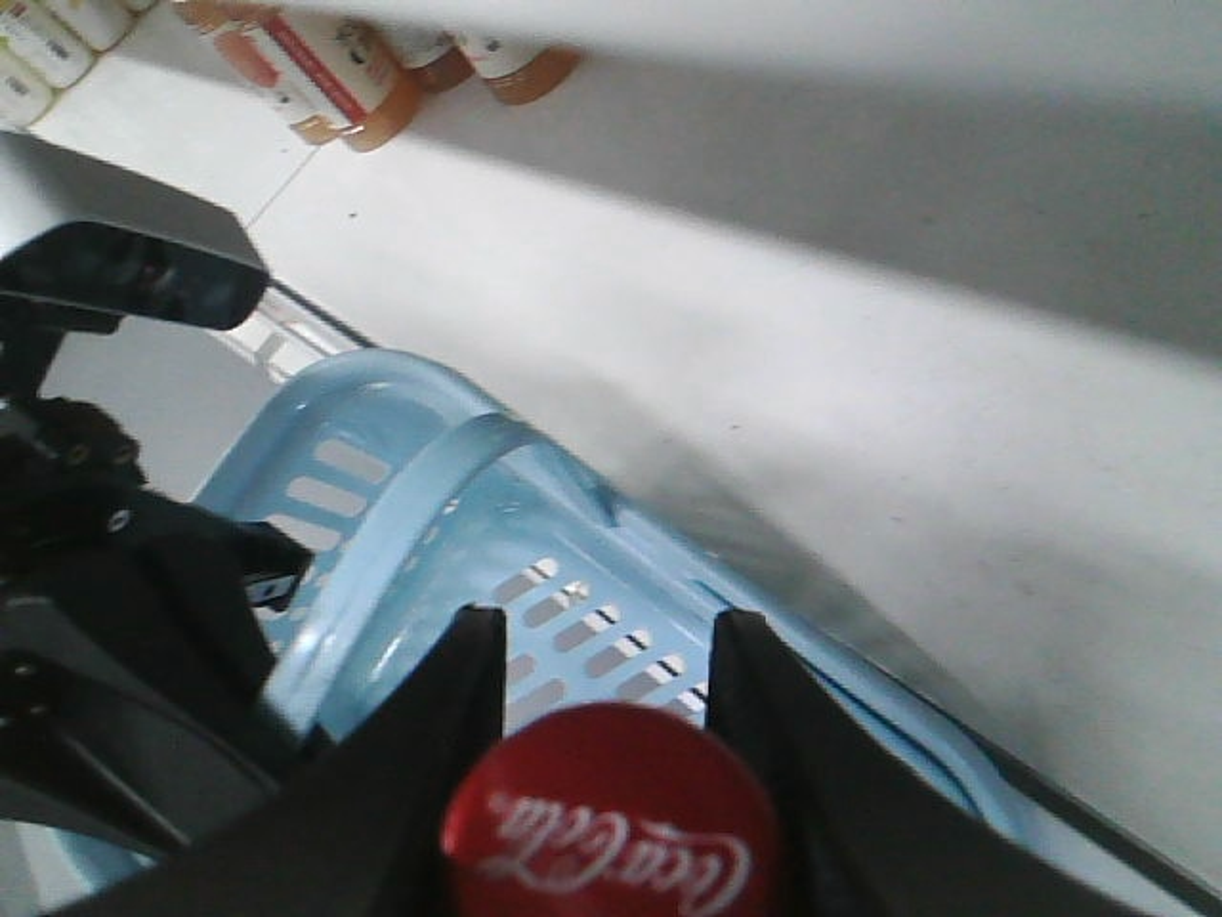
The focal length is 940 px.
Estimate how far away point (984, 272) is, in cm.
34.8
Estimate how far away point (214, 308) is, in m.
0.230
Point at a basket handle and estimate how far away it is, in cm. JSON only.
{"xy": [468, 447], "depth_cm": 19.0}
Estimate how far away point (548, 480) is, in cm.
23.1
